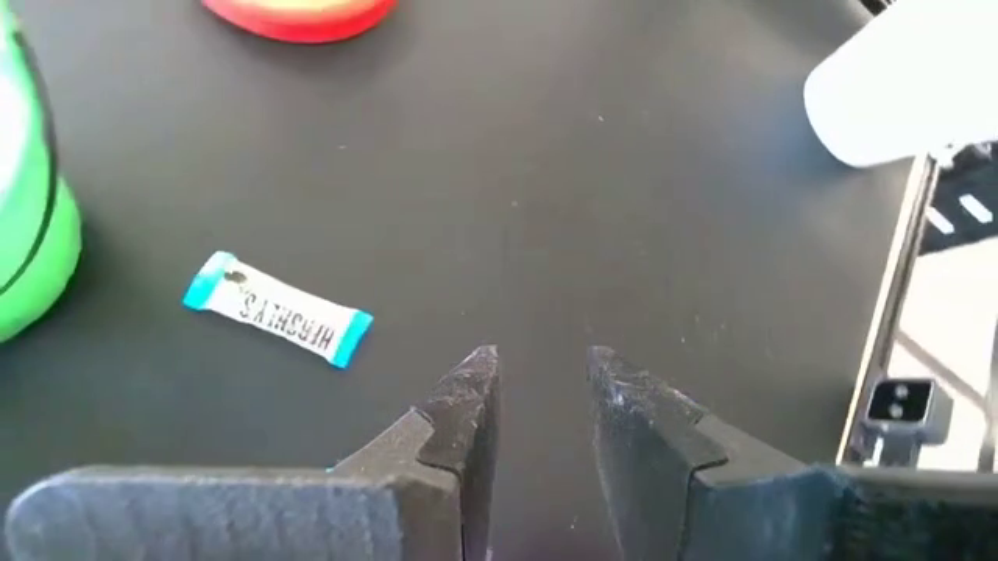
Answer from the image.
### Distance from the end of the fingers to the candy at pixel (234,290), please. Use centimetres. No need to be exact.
23 centimetres.

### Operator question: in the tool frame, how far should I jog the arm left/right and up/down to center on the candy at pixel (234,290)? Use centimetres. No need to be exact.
Left 16 centimetres, down 4 centimetres.

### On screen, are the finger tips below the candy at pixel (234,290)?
Yes.

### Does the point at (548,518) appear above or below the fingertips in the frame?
Below.

